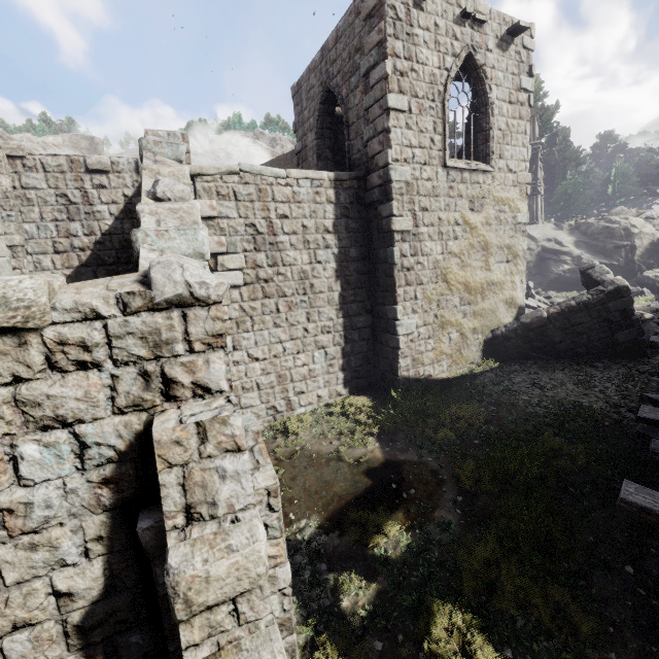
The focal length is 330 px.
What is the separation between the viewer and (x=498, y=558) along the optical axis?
5105 mm

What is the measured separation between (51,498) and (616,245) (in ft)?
97.4

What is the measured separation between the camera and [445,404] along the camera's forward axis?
9422mm

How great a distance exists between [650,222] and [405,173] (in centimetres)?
2566

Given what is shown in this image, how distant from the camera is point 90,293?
9.98ft

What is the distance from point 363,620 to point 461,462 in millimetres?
3753

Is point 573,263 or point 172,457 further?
point 573,263

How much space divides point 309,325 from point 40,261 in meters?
8.58

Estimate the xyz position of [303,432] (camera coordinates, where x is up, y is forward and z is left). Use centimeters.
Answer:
(-280, 891, 71)

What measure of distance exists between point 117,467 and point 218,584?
1.48 metres

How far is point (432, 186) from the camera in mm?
9453

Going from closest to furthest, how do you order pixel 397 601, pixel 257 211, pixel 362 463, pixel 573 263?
pixel 397 601, pixel 362 463, pixel 257 211, pixel 573 263

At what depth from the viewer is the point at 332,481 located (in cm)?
723

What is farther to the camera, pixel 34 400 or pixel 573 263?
pixel 573 263

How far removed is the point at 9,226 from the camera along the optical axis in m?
9.57

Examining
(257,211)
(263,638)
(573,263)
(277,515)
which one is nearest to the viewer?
(263,638)

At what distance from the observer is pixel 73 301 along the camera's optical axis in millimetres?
2916

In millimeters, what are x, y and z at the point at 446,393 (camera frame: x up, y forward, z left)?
(-1941, 9938, -3525)

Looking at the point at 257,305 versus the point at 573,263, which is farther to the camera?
the point at 573,263

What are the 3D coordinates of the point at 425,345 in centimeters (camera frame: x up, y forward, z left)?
(-49, 1007, -294)

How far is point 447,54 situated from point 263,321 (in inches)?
353

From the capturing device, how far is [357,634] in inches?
179

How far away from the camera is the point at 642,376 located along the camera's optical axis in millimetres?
9531
